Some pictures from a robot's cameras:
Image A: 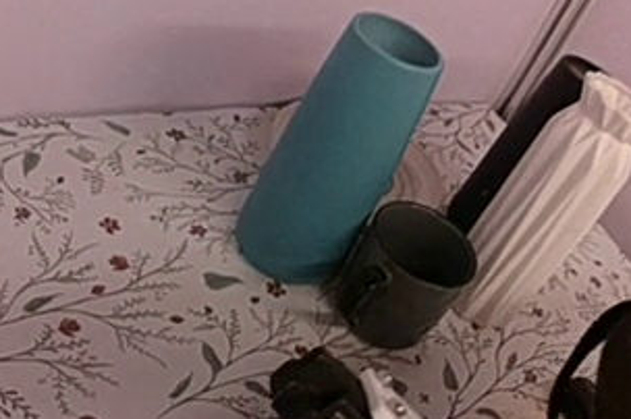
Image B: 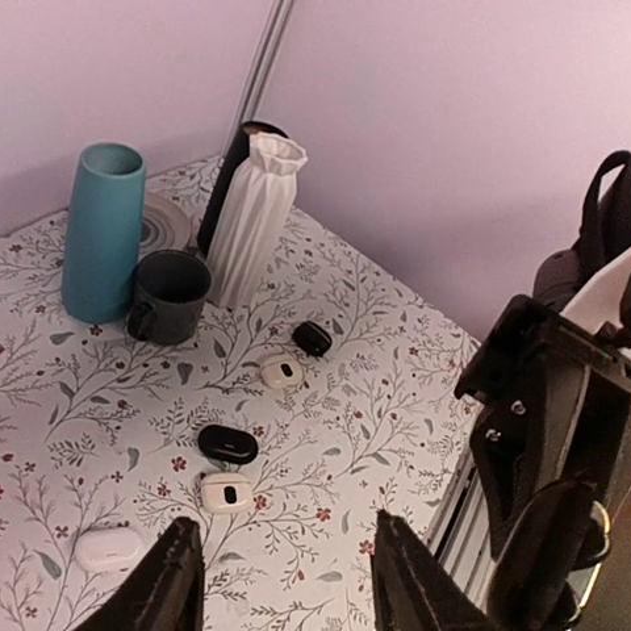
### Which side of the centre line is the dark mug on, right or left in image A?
right

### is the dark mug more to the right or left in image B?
left

